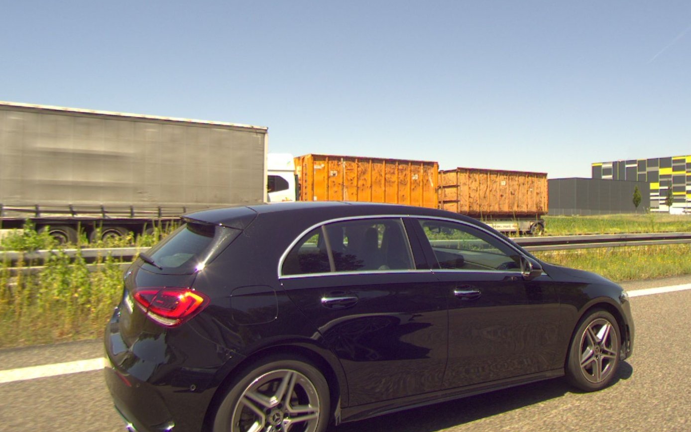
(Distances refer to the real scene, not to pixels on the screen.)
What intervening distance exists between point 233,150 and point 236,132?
0.58 metres

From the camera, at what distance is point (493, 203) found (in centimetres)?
2679

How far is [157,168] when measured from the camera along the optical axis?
14596 mm

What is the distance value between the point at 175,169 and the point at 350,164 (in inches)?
364

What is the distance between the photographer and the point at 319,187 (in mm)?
21581

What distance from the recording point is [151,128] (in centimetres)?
1454

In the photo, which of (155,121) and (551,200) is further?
(551,200)

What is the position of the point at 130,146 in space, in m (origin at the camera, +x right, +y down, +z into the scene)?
(-6.18, -1.94, 14.24)

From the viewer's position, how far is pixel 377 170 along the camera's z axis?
23.0 meters

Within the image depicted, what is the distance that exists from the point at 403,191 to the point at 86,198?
14146 millimetres

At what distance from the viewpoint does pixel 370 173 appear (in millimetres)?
22799

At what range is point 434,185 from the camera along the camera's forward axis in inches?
973

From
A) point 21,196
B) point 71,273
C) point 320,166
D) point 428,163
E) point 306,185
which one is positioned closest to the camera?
point 71,273

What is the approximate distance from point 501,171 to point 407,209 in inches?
254

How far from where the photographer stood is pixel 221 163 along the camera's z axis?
15.5 m

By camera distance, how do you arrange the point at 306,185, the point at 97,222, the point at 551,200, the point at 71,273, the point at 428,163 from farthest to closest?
the point at 551,200 > the point at 428,163 > the point at 306,185 > the point at 97,222 > the point at 71,273

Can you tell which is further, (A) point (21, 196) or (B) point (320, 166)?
(B) point (320, 166)

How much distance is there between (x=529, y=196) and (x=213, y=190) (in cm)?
1968

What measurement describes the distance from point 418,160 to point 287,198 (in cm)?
962

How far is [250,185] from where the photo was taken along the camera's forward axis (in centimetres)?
1605

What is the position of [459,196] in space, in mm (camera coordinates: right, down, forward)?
(6364, -1043, 27104)

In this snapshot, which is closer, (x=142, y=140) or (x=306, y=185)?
(x=142, y=140)

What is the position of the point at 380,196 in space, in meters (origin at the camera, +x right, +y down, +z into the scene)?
(1.64, -0.89, 23.10)
